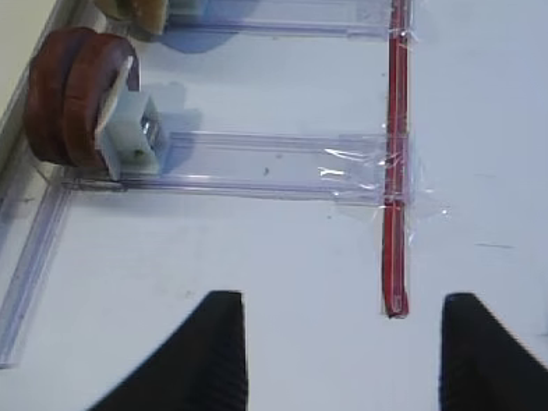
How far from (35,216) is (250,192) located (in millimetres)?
103

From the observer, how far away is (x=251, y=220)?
13.09 inches

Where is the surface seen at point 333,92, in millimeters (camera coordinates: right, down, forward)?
(33, -62, 370)

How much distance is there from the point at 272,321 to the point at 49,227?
0.119 meters

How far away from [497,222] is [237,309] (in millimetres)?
234

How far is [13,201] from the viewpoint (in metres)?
0.352

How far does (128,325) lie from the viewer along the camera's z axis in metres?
0.311

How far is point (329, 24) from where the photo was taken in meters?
0.398

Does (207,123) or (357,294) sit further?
(207,123)

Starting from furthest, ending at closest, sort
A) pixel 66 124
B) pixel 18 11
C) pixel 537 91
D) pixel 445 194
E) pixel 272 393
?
pixel 18 11, pixel 537 91, pixel 445 194, pixel 66 124, pixel 272 393

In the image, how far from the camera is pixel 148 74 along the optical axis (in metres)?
0.390

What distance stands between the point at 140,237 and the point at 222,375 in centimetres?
23.7

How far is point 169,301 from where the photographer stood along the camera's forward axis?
0.315 meters

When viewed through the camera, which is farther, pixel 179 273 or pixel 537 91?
pixel 537 91

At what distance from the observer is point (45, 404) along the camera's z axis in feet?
0.973

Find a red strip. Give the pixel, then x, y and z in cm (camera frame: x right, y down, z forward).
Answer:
(395, 194), at (6.0, -0.5, 33.2)

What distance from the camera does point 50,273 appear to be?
329 millimetres

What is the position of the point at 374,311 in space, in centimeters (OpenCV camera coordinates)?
(4.4, 4.7, 30.2)
